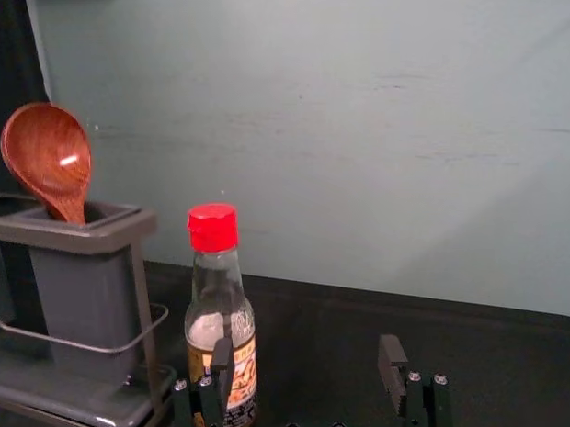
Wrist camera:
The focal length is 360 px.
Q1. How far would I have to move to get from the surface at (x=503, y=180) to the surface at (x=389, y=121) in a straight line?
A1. 235 millimeters

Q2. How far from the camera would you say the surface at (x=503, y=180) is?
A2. 668 millimeters

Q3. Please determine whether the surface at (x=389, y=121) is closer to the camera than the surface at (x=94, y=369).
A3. no

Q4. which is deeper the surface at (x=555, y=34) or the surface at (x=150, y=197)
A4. the surface at (x=150, y=197)

